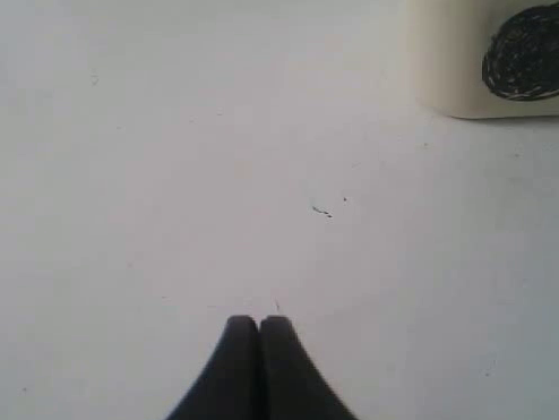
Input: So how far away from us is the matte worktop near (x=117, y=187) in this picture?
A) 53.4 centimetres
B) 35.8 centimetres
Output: B
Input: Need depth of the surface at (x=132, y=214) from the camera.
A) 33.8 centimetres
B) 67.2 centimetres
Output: A
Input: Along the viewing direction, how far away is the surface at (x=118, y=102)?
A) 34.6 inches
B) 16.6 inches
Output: B
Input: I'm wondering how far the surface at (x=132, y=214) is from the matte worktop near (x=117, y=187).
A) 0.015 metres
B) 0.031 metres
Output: B
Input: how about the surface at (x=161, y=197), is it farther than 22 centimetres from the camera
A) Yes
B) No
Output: A
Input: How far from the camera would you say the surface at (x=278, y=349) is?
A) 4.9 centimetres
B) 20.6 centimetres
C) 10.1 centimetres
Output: C
